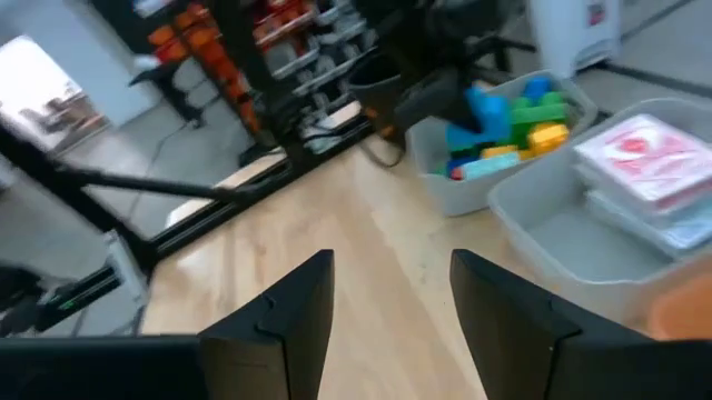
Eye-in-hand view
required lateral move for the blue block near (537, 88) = right
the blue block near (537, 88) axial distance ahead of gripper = 0.377 m
